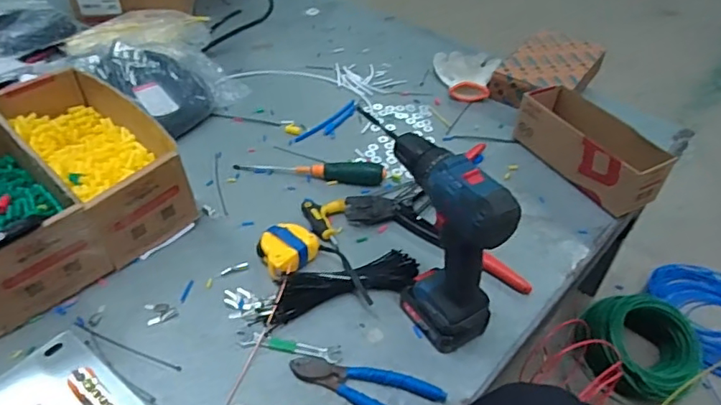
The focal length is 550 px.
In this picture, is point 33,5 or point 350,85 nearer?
point 350,85

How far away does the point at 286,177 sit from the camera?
0.834 metres

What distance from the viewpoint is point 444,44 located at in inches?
45.48

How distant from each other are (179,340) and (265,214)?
0.217 metres

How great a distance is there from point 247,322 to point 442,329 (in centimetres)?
22.1

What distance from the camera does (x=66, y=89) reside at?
837mm

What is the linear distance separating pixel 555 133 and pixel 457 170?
0.394 m

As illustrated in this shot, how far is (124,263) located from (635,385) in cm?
90.7

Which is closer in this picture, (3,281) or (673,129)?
(3,281)

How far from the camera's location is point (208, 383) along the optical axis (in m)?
0.582

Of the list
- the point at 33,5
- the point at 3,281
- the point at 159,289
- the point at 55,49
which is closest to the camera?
the point at 3,281

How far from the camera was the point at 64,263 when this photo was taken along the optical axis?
2.054ft

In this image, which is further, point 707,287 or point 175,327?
point 707,287

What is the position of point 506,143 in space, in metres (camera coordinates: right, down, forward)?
(0.239, -0.097, 0.909)

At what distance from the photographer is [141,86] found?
0.921 meters

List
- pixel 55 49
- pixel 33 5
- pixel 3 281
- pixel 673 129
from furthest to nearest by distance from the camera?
pixel 33 5
pixel 55 49
pixel 673 129
pixel 3 281

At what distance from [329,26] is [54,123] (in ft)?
1.990

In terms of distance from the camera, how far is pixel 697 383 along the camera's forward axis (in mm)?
1110

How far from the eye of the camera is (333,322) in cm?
64.0

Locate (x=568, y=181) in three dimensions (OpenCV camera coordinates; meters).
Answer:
(0.316, -0.032, 0.844)

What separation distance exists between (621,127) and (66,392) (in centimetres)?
80.8

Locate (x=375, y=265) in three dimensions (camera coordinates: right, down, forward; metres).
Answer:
(0.018, 0.077, 0.680)

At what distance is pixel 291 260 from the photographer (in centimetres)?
66.8
